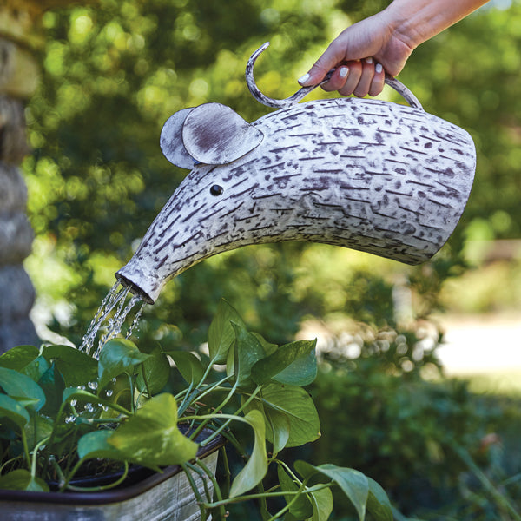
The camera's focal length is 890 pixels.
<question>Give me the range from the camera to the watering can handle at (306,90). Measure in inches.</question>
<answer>Approximately 39.7 in.</answer>
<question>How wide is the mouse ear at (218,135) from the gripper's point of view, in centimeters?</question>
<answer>Close to 8.0 cm.</answer>
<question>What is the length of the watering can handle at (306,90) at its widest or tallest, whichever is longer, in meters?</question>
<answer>I'd say 0.192 m.</answer>
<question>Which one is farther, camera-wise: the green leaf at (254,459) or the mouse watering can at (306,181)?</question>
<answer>The more distant is the mouse watering can.</answer>
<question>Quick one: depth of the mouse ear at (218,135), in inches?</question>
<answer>Its depth is about 35.2 in.</answer>
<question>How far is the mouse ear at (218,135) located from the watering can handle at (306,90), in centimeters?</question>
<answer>16.4 cm</answer>
